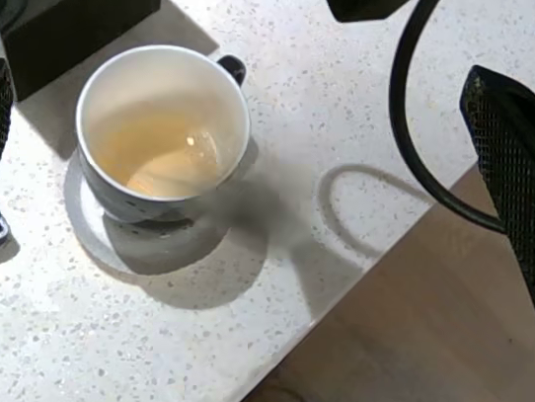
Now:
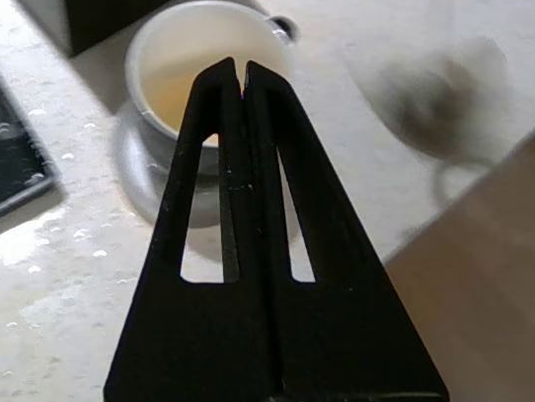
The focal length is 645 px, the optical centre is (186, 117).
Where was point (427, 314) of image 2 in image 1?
[396, 315]
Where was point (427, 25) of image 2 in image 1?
[378, 48]
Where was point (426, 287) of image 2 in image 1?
[394, 289]
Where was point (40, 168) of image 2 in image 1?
out of view
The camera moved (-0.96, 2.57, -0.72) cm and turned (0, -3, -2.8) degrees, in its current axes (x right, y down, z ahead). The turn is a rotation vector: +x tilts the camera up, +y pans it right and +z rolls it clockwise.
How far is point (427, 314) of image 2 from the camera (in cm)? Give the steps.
Same point in image 1: (396, 315)
Lens distortion: small
Corrected for the turn = (396, 315) rotated by (0, 3, 2.8) degrees = (424, 330)
Disparity in y = 330 - 314 = 16 px
Pixels from centre = 330 - 117 = 213 px
Depth = (focal length · move down - pixels from centre · move ahead) / disparity = (645 · 2.57 - 213 · (-0.72)) / 16 = (1657.65 - (-153.36)) / 16 = 1811.01 / 16 = 113.2 cm
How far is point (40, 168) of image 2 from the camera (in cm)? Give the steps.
Same point in image 1: out of view, so can't triangulate
Depth by eye ≈ 40.1 cm
